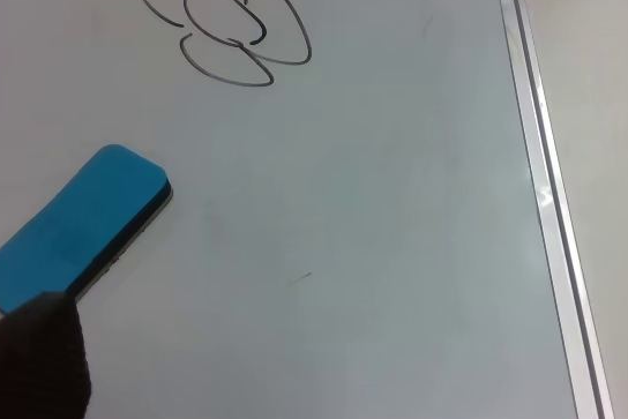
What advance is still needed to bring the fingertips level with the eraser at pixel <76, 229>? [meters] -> It's 0.269 m.
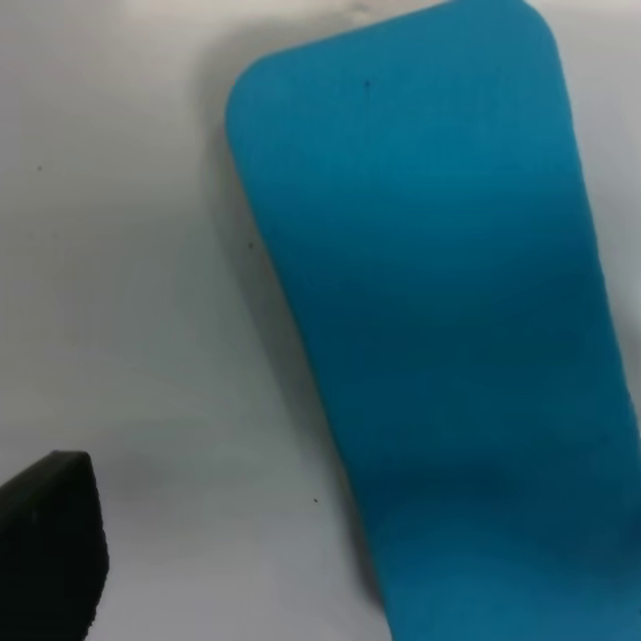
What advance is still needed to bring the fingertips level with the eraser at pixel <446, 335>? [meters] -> It's 0.032 m.
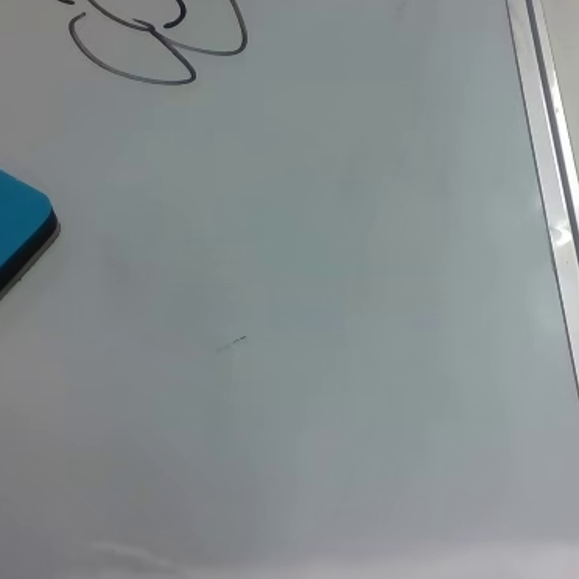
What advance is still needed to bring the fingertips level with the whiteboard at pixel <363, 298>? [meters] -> It's 0.279 m.
